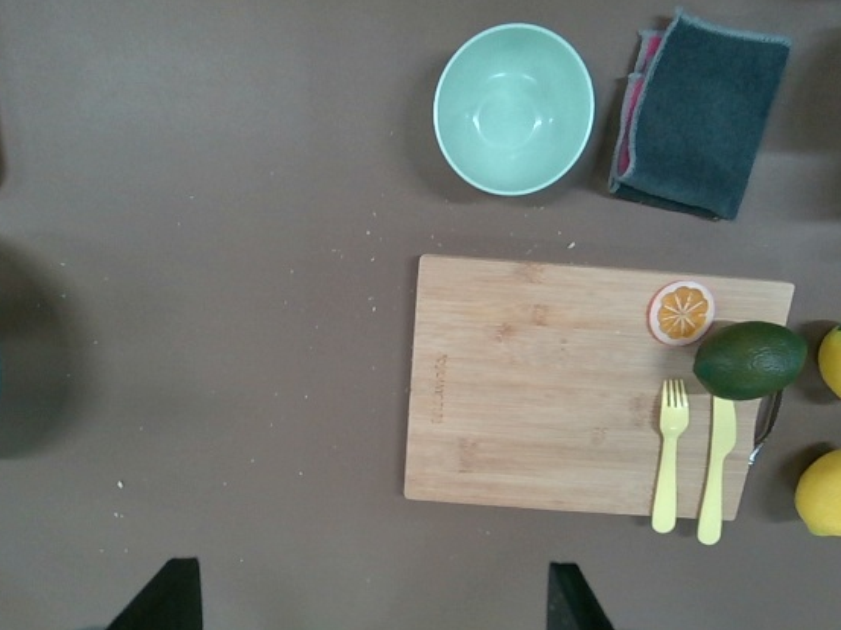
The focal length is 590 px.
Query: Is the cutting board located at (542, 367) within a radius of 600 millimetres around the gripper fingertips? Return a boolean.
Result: True
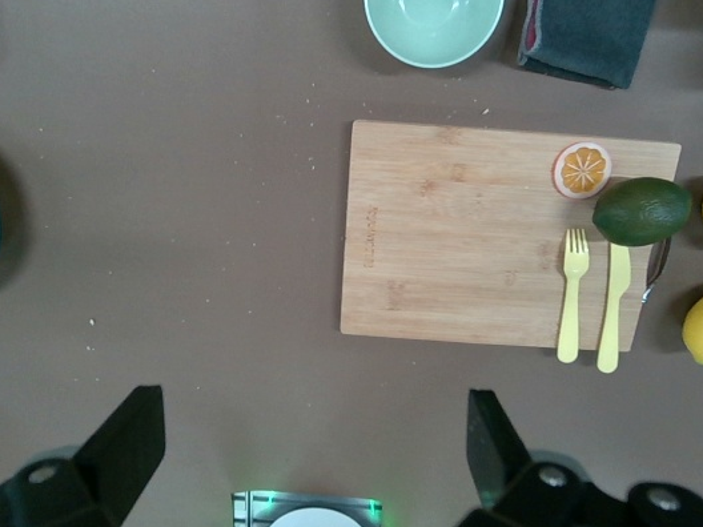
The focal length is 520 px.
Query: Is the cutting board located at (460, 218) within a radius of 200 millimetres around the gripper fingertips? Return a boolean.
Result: False
